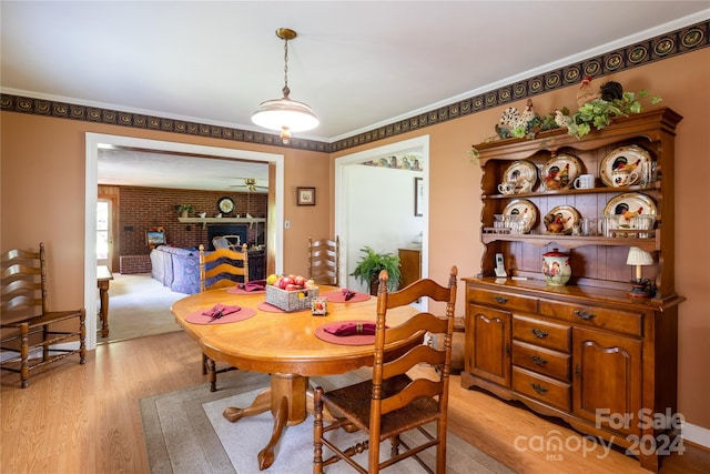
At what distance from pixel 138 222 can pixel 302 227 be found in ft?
21.3

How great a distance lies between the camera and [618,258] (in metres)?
2.29

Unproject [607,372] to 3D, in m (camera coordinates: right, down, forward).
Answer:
(1.39, 0.74, 1.97)

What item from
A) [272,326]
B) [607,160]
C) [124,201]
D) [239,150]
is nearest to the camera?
[272,326]

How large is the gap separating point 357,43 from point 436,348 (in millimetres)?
2482

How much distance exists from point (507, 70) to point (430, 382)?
2.32 m

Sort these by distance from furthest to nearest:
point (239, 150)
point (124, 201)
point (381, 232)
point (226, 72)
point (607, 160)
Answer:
point (124, 201) → point (381, 232) → point (239, 150) → point (226, 72) → point (607, 160)

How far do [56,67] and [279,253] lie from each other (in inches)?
104

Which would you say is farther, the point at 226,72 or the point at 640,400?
the point at 226,72

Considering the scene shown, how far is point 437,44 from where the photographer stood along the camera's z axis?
2289mm

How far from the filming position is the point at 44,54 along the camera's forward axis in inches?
96.1

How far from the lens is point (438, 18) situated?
1990 mm

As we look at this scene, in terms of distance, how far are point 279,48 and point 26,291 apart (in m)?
3.11

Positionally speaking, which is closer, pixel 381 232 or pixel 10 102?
pixel 10 102

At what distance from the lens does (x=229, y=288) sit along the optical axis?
109 inches

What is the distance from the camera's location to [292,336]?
5.35ft

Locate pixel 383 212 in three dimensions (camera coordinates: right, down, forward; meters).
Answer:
(0.43, -0.37, 5.43)

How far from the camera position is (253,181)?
302 inches

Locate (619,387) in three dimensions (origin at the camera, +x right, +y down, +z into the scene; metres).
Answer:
(1.42, 0.81, 1.93)

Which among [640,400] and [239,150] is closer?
[640,400]

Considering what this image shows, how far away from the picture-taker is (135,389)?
2.68 meters

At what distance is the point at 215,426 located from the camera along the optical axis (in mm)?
2172

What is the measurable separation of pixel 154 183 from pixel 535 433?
9039 millimetres
